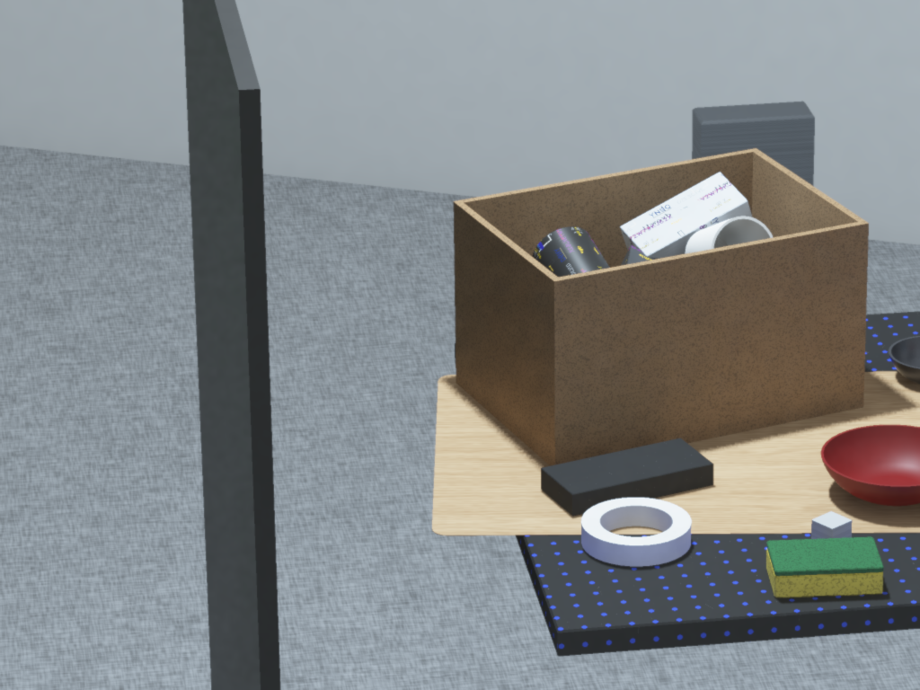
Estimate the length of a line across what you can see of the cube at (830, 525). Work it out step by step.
True size ~ 4.1 cm
Endpoints: (811, 525), (851, 525)
Size in the image = 851 - 811 = 40 px
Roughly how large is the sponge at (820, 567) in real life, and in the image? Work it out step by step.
True size ~ 11.6 cm
Endpoints: (766, 569), (882, 565)
Size in the image = sqrt((882 - 766)**2 + (569 - 565)**2) = 116 px
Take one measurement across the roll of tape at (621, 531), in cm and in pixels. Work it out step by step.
True size ~ 11.2 cm
Endpoints: (581, 531), (690, 531)
Size in the image = 690 - 581 = 109 px
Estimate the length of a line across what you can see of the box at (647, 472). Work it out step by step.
True size ~ 17.7 cm
Endpoints: (547, 494), (707, 459)
Size in the image = sqrt((707 - 547)**2 + (494 - 459)**2) = 164 px
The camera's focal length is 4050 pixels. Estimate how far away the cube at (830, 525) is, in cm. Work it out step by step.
Distance from the camera = focal length * true size / size in the image = 4050 * 4.1 / 40 = 415.1 cm
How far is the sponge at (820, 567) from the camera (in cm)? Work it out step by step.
Distance from the camera = focal length * true size / size in the image = 4050 * 11.6 / 116 = 405.0 cm
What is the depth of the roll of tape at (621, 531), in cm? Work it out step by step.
Distance from the camera = focal length * true size / size in the image = 4050 * 11.2 / 109 = 416.1 cm
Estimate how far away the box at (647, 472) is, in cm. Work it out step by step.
Distance from the camera = focal length * true size / size in the image = 4050 * 17.7 / 164 = 437.1 cm
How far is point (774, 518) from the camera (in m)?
4.244
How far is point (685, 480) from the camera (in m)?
4.302
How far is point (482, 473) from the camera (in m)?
4.355
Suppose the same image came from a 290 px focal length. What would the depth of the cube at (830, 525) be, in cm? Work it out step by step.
Distance from the camera = focal length * true size / size in the image = 290 * 4.1 / 40 = 29.7 cm
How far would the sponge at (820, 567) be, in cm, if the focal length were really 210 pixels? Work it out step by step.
Distance from the camera = focal length * true size / size in the image = 210 * 11.6 / 116 = 21.0 cm
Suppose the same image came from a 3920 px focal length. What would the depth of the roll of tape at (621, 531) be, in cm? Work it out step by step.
Distance from the camera = focal length * true size / size in the image = 3920 * 11.2 / 109 = 402.8 cm
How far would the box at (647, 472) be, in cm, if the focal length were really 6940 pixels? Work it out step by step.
Distance from the camera = focal length * true size / size in the image = 6940 * 17.7 / 164 = 749.0 cm
